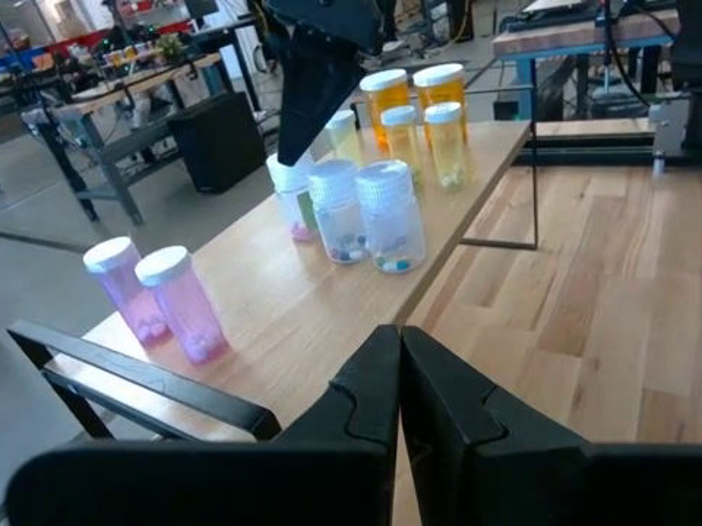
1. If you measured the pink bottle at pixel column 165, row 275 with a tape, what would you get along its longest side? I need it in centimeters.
6.4 centimetres
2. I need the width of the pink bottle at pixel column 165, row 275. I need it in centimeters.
2.2 centimetres
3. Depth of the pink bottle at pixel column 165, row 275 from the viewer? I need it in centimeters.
22.9 centimetres
